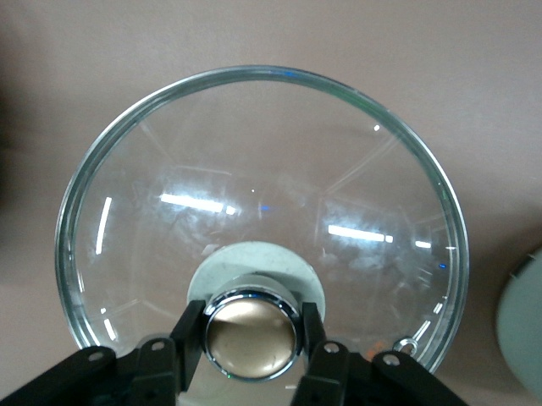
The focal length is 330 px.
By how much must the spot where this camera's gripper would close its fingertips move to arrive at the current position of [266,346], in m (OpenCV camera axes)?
(0.007, -0.002, -0.023)

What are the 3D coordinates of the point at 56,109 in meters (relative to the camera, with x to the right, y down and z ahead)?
(-0.273, -0.122, 0.409)

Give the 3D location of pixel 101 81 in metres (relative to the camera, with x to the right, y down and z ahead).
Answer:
(-0.209, -0.152, 0.395)

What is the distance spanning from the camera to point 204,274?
0.537 feet

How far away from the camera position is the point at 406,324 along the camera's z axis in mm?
217

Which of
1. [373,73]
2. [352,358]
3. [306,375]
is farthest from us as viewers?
[373,73]

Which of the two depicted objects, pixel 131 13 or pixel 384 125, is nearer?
pixel 384 125

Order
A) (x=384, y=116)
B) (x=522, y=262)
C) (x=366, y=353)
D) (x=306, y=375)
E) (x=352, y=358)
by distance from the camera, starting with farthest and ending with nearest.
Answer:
(x=522, y=262) → (x=366, y=353) → (x=384, y=116) → (x=352, y=358) → (x=306, y=375)

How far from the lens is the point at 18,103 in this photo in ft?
1.35

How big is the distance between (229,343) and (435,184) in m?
0.14

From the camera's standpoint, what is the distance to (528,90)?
35.5cm

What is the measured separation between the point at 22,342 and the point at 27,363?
38mm

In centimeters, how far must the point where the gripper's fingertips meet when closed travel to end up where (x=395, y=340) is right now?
10.7

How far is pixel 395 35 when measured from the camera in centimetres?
35.3

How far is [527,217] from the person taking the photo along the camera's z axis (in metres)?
0.39

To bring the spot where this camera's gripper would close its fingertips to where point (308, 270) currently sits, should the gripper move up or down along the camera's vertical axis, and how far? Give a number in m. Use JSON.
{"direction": "up", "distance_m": 0.030}

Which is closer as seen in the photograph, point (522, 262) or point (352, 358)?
point (352, 358)

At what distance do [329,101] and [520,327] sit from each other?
325 millimetres

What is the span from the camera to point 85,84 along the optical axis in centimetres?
39.8

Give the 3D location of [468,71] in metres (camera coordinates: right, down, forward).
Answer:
(0.213, -0.148, 0.355)

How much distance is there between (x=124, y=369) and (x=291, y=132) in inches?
11.08

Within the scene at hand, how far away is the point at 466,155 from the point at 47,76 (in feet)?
1.68

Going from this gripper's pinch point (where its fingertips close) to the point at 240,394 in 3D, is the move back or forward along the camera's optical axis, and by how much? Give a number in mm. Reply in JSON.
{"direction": "forward", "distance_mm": 62}

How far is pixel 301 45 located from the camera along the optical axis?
365mm

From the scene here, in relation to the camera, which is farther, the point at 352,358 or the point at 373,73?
the point at 373,73

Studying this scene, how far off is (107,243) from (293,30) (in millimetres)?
296

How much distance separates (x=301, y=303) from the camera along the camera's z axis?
0.17 m
